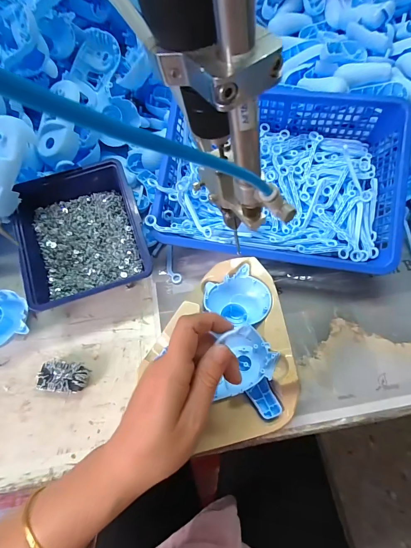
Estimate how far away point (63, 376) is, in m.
0.329
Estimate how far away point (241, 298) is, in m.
0.327
